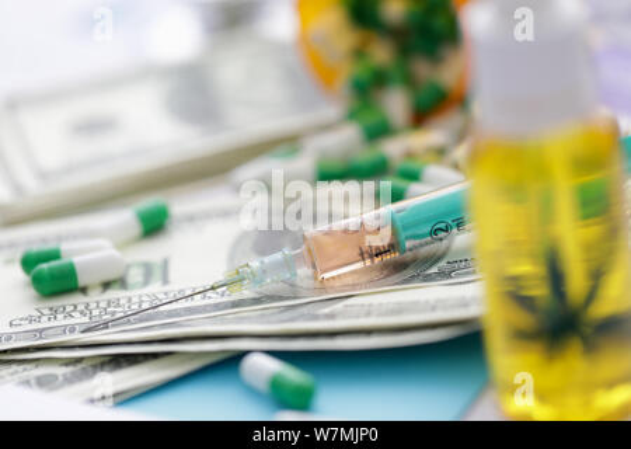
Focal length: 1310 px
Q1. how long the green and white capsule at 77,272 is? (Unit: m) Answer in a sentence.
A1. End to end, the green and white capsule at 77,272 spans about 0.021m.

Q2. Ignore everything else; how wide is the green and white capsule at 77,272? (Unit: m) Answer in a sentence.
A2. The real-world width of the green and white capsule at 77,272 is close to 0.007m.

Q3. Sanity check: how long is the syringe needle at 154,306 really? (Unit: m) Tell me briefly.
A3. End to end, the syringe needle at 154,306 spans about 0.034m.

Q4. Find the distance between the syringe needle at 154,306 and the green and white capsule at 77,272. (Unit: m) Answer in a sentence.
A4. The distance of the syringe needle at 154,306 from the green and white capsule at 77,272 is about 0.025m.

